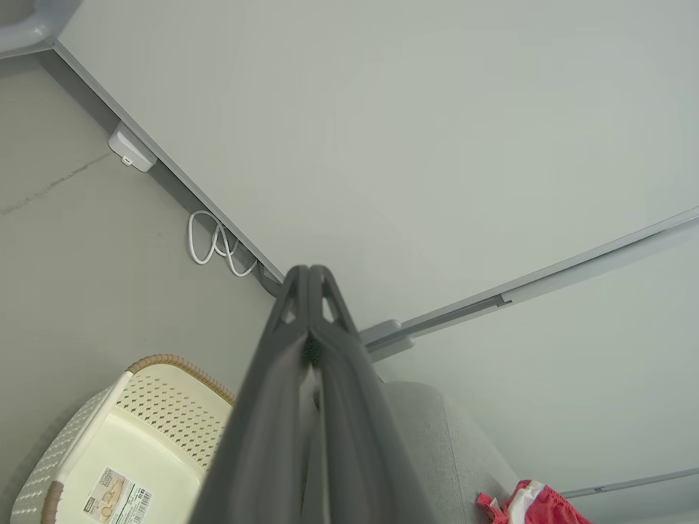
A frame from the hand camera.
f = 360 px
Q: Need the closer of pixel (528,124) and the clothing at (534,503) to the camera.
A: The clothing at (534,503).
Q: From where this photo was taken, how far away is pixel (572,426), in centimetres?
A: Roughly 117.9cm.
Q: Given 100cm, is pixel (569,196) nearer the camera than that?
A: Yes.
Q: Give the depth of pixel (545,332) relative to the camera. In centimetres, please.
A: Roughly 94.5cm.
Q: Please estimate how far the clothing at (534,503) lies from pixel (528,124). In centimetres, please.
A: Roughly 61.6cm.
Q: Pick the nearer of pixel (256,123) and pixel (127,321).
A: Pixel (127,321).
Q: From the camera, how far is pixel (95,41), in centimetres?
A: Roughly 55.9cm.
